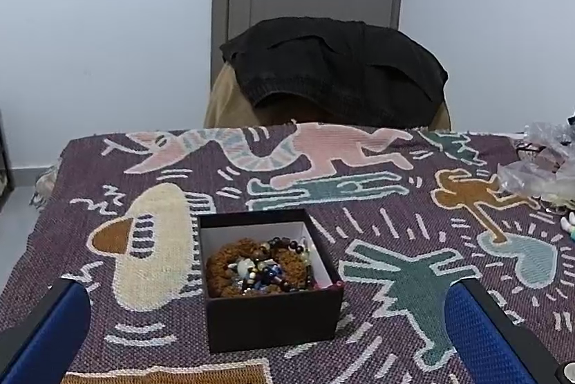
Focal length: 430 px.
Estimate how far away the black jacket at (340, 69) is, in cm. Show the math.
Actual size ≈ 48.4 cm
Edges: (221, 50), (443, 87)
Size in the image = √((443 - 221)² + (87 - 50)²) = 225 px
Depth = focal length · actual size / size in the image = 430 · 48.4 / 225 = 92.5 cm
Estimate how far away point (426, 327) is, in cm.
33.3
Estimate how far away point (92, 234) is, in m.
0.43
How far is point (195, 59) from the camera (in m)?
1.81
